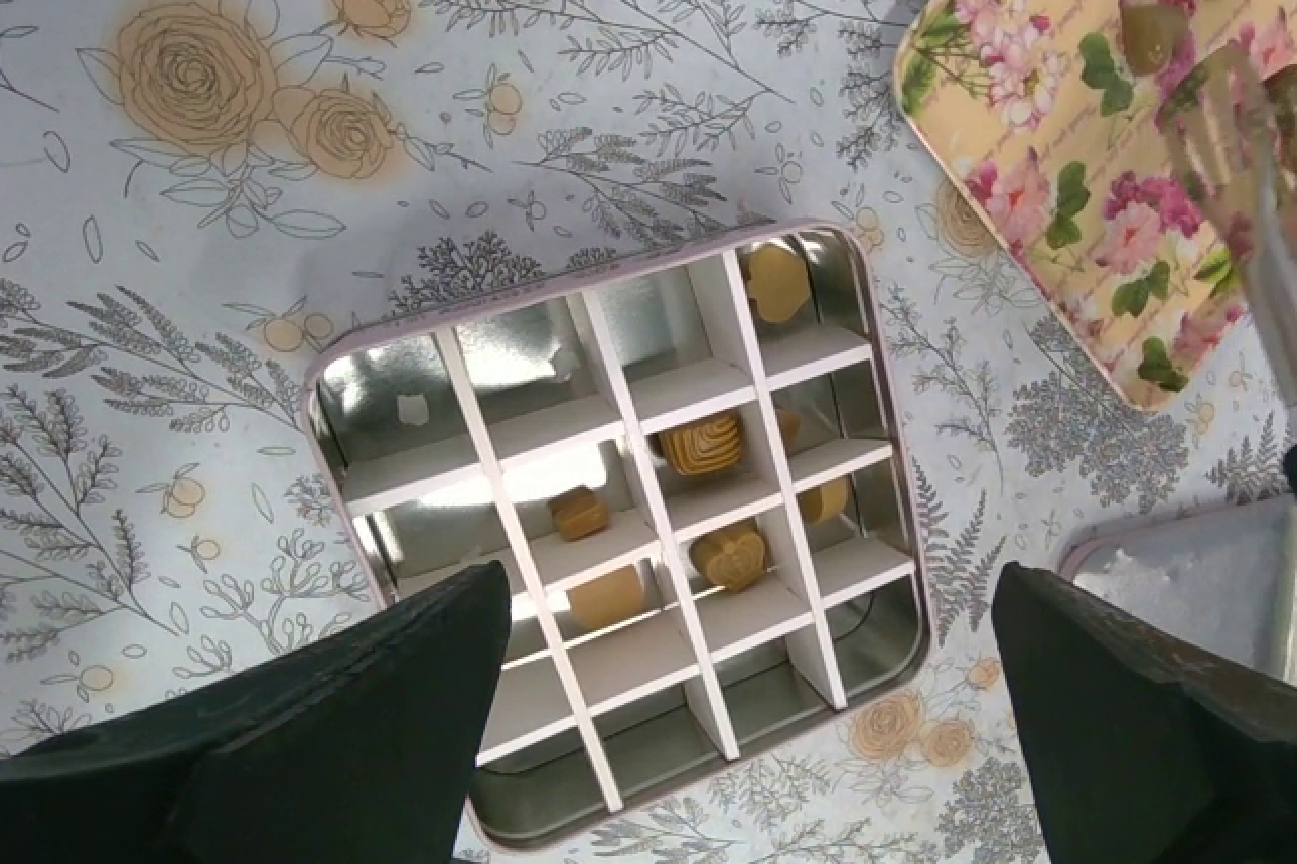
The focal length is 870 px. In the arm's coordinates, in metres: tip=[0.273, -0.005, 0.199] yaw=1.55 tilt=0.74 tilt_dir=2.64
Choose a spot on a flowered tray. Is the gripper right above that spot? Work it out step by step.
Flowered tray: at (1030, 111)
Spot straight below the gripper: (587, 442)
Offset right in the image: about 0.197 m
Offset up in the image: about 0.118 m
Image right, in the arm's axes = (cos(yaw), sin(yaw)) = (cos(1.55), sin(1.55)) = (0.021, 1.000)
Image up, in the arm's axes = (-sin(yaw), cos(yaw)) = (-1.000, 0.021)
Move = offset right * image right + offset up * image up = 0.197 * (0.021, 1.000) + 0.118 * (-1.000, 0.021) = (-0.114, 0.199) m
Target = tip + move = (0.273, -0.005) + (-0.114, 0.199) = (0.159, 0.194) m
Length of the move = sqrt((-0.114)^2 + 0.199^2) = 0.229 m
Lined up (within 0.02 m)? 0.229 >= 0.02, so no
